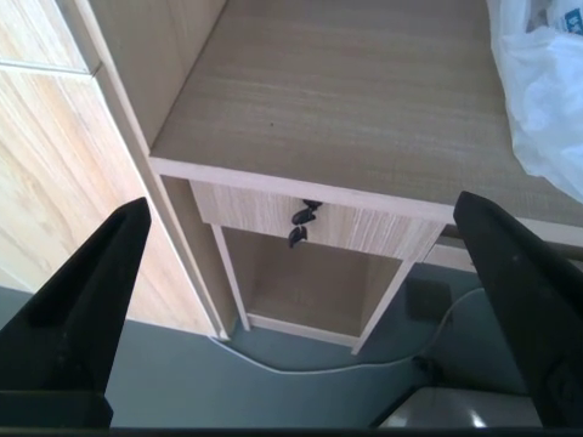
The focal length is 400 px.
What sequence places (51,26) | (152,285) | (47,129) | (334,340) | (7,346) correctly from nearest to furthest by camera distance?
(7,346), (51,26), (47,129), (152,285), (334,340)

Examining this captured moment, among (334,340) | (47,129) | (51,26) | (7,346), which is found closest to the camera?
(7,346)

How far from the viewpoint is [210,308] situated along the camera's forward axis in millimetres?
832

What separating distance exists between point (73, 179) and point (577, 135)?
1.669ft

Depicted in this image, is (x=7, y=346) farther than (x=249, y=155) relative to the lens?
No

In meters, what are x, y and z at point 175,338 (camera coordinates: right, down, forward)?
(-0.309, 0.318, 1.036)

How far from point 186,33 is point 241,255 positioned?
1.360ft

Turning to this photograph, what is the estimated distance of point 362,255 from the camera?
1.02 m

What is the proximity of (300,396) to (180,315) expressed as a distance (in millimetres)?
362

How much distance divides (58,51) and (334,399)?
929 millimetres

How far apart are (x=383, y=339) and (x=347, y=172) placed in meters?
0.76

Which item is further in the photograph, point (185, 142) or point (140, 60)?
point (185, 142)

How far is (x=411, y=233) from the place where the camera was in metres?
0.47

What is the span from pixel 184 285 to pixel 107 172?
1.068 ft

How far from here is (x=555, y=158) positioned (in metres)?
0.37

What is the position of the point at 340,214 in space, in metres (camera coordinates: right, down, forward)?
(0.055, -0.005, 0.459)

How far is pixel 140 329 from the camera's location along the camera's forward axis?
104.5 centimetres

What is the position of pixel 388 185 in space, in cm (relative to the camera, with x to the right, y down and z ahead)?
(9.5, -3.3, 40.1)

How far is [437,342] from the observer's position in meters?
1.04

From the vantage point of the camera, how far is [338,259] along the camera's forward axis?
3.359ft

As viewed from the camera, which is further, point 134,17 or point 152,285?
point 152,285

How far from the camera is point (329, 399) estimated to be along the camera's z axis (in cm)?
97.0

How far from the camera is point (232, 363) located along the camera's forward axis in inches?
39.66
